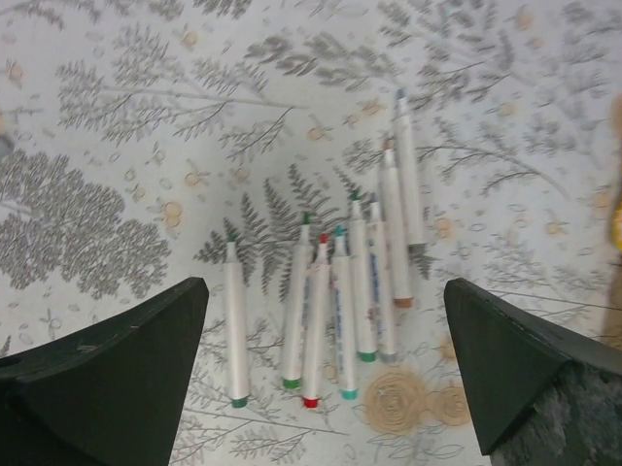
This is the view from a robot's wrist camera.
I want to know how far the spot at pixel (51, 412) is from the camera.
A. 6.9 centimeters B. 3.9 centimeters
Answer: A. 6.9 centimeters
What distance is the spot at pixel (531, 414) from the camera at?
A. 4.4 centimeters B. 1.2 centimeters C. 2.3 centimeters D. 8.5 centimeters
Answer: D. 8.5 centimeters
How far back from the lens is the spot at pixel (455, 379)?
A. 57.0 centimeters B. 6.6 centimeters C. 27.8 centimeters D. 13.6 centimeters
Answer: C. 27.8 centimeters
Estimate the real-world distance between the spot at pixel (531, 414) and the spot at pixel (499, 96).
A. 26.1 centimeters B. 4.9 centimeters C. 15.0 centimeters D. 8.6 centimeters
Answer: A. 26.1 centimeters
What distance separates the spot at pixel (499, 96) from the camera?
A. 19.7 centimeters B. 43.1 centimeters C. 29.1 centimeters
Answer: C. 29.1 centimeters
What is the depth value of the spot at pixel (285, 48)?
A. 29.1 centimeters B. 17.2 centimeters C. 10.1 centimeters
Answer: A. 29.1 centimeters
